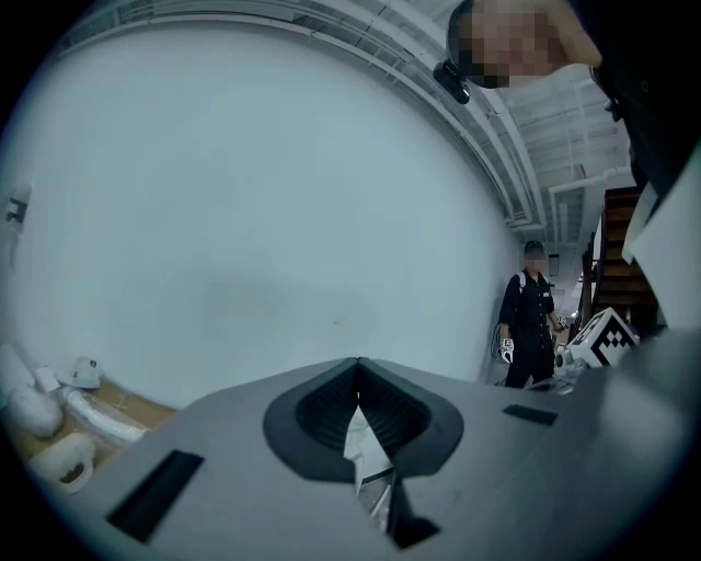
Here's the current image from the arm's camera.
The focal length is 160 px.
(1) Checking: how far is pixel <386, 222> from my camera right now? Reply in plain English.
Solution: That's 67.5 cm.
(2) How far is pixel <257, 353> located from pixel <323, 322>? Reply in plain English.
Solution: Just about 23.2 cm.
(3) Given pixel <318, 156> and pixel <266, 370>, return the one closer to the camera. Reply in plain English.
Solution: Pixel <266, 370>, by the look of it.
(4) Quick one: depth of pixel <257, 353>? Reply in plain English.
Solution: Somewhere near 44.2 cm.
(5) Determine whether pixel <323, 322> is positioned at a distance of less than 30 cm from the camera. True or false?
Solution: false
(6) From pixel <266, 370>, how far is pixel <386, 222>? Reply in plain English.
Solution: About 70.8 cm, straight-line.
